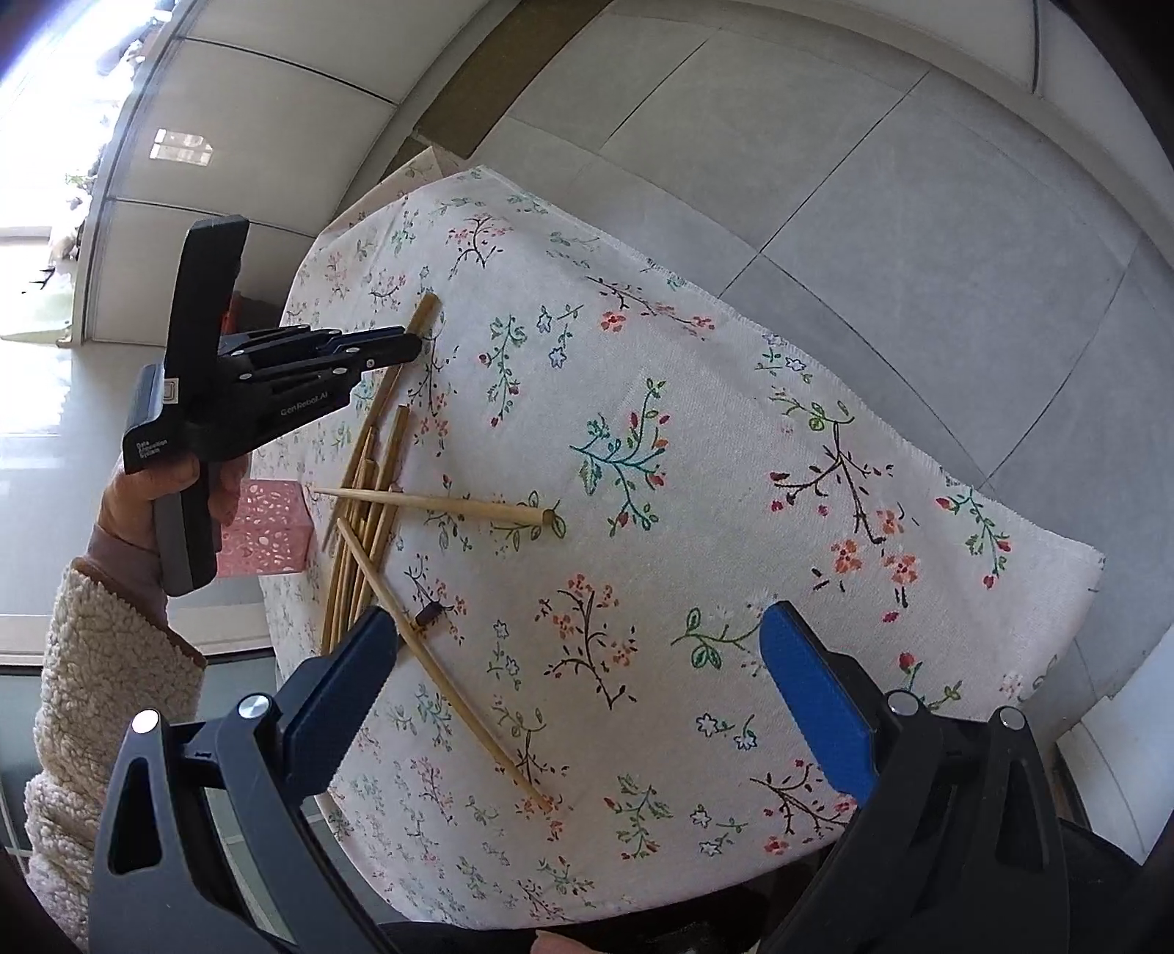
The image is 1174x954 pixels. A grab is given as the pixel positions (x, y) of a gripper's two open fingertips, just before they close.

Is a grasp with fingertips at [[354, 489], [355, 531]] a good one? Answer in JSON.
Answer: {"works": false, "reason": "off_balance"}

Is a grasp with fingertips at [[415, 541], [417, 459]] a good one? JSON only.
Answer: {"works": true}

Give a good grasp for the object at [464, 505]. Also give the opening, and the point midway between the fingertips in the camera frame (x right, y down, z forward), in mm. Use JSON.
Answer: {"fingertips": [[410, 524], [411, 475]], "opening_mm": 28, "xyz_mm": [-98, 8, 250]}

